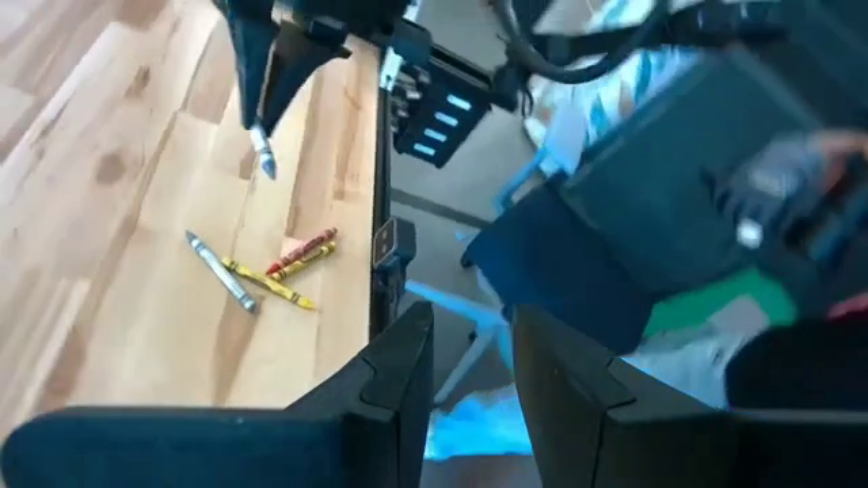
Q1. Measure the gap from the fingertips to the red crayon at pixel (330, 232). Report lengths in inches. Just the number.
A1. 15.0

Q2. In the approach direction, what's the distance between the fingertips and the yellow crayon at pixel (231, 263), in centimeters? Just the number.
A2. 26.8

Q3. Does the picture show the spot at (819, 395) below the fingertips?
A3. yes

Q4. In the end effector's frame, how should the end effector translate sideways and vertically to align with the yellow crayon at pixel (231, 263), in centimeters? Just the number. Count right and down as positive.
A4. -19.6, 9.2

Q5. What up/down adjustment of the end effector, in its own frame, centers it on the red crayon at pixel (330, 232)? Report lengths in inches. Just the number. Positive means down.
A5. 3.5

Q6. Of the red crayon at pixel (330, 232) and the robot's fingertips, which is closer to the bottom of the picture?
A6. the robot's fingertips

